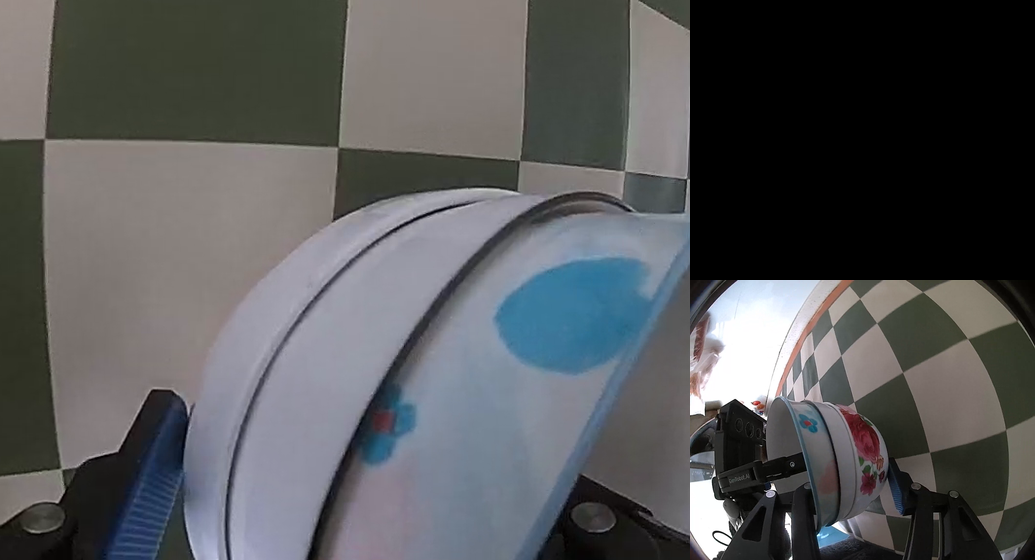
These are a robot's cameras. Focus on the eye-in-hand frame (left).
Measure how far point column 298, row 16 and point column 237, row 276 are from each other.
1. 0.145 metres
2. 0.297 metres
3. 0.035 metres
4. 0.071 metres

4. 0.071 metres

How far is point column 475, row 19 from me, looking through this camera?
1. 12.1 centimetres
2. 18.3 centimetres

2. 18.3 centimetres

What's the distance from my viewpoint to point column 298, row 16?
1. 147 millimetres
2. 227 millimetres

1. 147 millimetres

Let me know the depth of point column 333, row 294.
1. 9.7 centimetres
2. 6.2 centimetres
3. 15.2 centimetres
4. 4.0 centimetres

1. 9.7 centimetres

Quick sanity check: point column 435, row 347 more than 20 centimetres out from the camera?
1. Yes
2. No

2. No

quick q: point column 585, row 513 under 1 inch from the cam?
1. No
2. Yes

1. No

